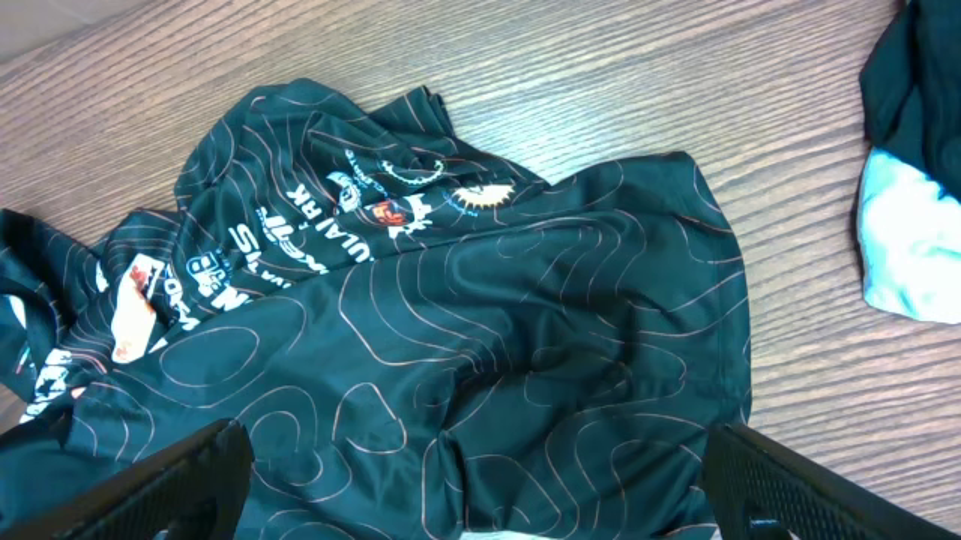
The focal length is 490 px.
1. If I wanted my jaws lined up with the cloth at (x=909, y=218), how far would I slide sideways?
9.5 inches to the right
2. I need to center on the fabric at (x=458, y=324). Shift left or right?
left
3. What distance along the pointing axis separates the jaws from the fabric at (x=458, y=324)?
7.7 inches
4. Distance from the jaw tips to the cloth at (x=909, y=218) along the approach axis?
7.4 inches
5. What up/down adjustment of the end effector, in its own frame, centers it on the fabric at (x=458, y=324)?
3.6 inches down
